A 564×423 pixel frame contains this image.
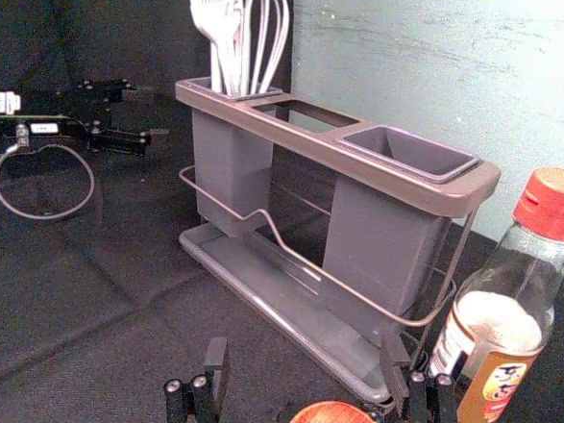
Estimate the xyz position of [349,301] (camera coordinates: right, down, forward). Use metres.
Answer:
(0.043, 0.057, 0.243)

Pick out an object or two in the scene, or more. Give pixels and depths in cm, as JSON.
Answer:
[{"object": "bowl", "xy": [336, 416], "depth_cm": 21.0}]

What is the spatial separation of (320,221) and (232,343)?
0.181 m

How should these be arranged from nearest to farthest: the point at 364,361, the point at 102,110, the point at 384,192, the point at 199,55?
the point at 384,192, the point at 364,361, the point at 102,110, the point at 199,55

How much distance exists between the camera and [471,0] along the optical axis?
24.58 inches

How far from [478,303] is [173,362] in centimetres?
19.9

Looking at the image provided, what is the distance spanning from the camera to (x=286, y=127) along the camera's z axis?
0.737 ft

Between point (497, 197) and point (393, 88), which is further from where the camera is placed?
point (393, 88)

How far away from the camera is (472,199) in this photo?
0.175 metres

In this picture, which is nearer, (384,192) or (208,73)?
(384,192)

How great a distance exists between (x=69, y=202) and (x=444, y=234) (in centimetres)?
39.6

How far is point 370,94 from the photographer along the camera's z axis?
0.815 meters

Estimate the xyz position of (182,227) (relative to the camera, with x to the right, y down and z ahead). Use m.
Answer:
(-0.104, 0.016, 0.395)

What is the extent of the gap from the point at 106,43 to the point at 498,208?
0.820 metres

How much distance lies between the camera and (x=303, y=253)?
37.5 centimetres

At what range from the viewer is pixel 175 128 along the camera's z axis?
0.672 m

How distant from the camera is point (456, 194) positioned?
16.9cm

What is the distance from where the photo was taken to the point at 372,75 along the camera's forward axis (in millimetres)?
797
